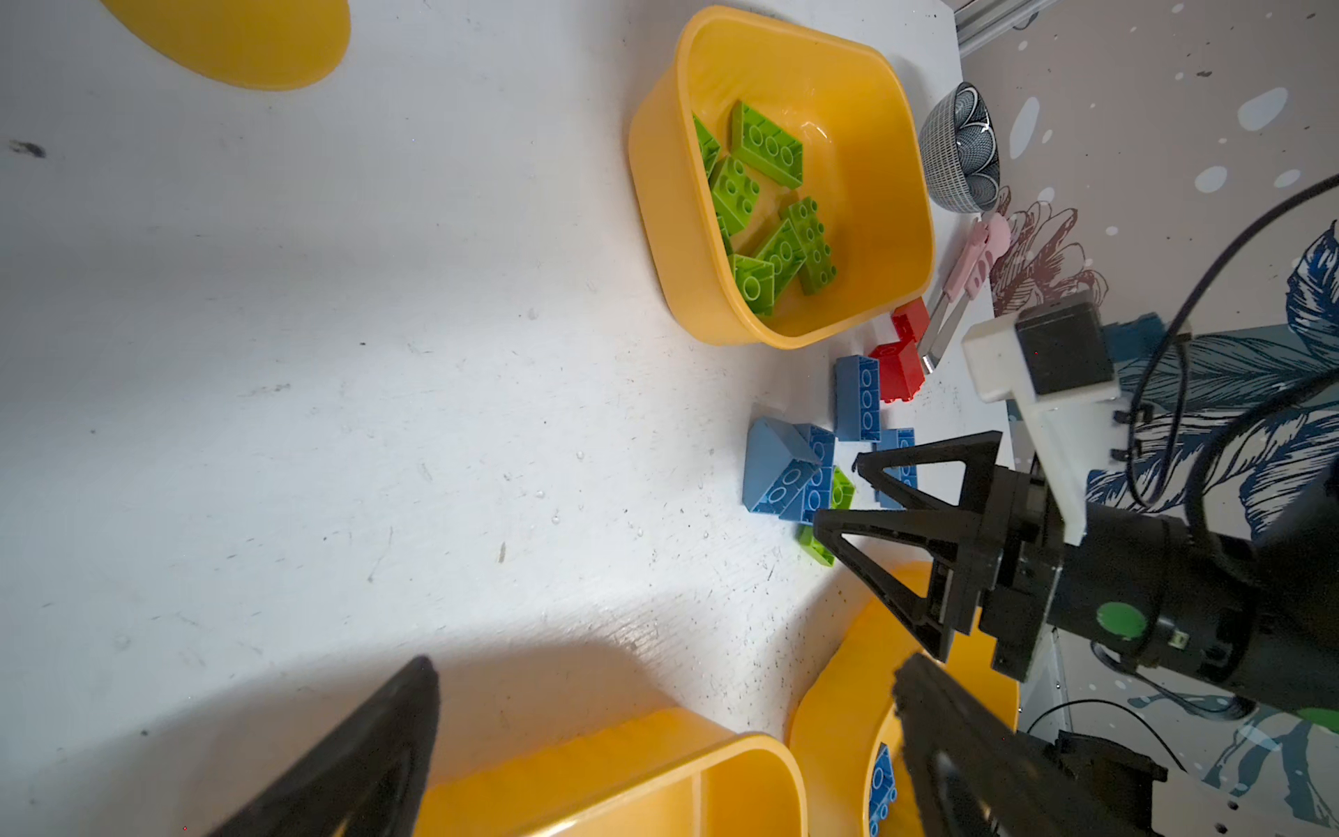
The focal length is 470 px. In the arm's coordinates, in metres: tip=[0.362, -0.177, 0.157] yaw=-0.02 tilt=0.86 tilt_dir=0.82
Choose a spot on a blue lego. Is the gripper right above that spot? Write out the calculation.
Blue lego: pixel (858, 370)
Going straight down, the gripper lands at: (462, 571)
Error right in the picture ≈ 0.279 m
Error up in the picture ≈ 0.115 m
Picture right, in the arm's axes = (cos(yaw), sin(yaw)) = (cos(-0.02), sin(-0.02)) = (1.000, -0.020)
Picture up, in the arm's axes = (-sin(yaw), cos(yaw)) = (0.020, 1.000)
Move = error right × picture right + error up × picture up = 0.279 × (1.000, -0.020) + 0.115 × (0.020, 1.000) = (0.281, 0.109) m
Goal = tip + move = (0.362, -0.177) + (0.281, 0.109) = (0.643, -0.068) m
Length of the move = √(0.281² + 0.109²) = 0.301 m
Lined up (within 0.02 m)? 0.301 ≥ 0.02, so no
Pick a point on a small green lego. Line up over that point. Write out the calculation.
Small green lego: pixel (736, 190)
Going straight down, the gripper lands at: (462, 571)
Error right in the picture ≈ 0.139 m
Error up in the picture ≈ 0.201 m
Picture right, in the arm's axes = (cos(yaw), sin(yaw)) = (cos(-0.02), sin(-0.02)) = (1.000, -0.020)
Picture up, in the arm's axes = (-sin(yaw), cos(yaw)) = (0.020, 1.000)
Move = error right × picture right + error up × picture up = 0.139 × (1.000, -0.020) + 0.201 × (0.020, 1.000) = (0.143, 0.198) m
Goal = tip + move = (0.362, -0.177) + (0.143, 0.198) = (0.505, 0.021) m
Length of the move = √(0.143² + 0.198²) = 0.244 m
Lined up before the move (within 0.02 m)? 0.244 ≥ 0.02, so no
